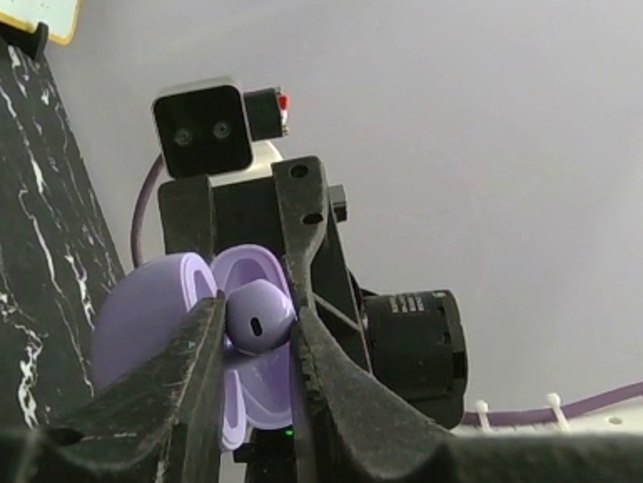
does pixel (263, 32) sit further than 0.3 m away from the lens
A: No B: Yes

B

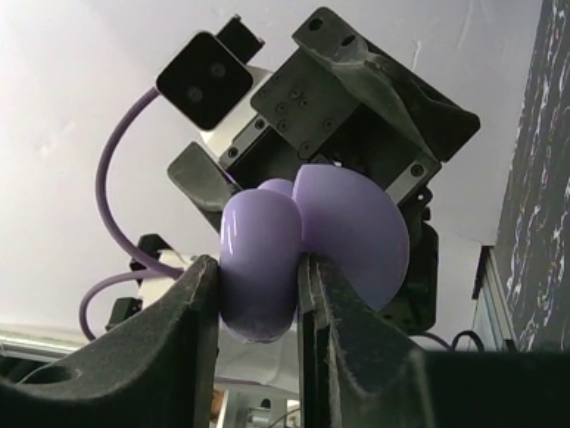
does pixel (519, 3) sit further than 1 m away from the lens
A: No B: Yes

A

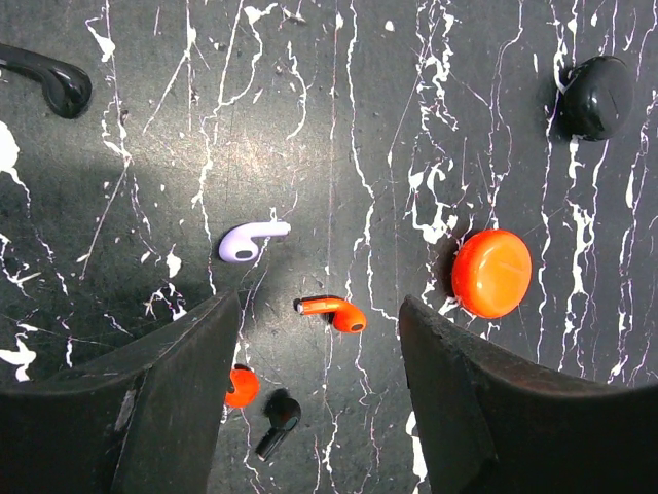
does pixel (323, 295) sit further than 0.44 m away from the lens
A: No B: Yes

A

